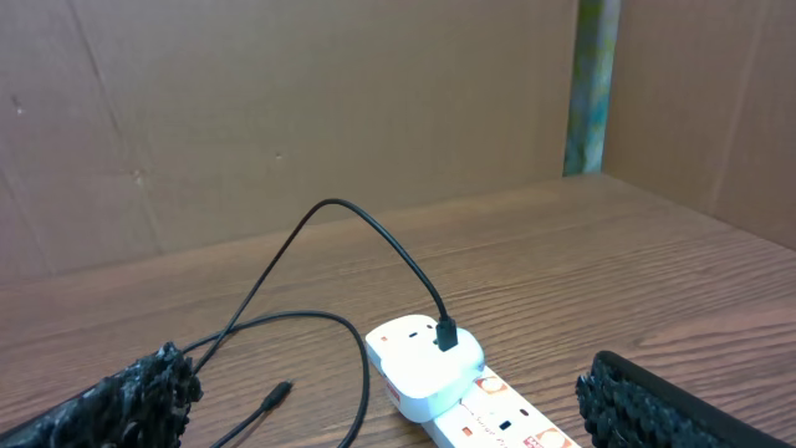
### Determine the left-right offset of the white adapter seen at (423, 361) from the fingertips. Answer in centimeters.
right 1.9

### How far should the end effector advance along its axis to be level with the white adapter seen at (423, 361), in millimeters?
139

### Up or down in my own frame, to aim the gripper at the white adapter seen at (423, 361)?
down

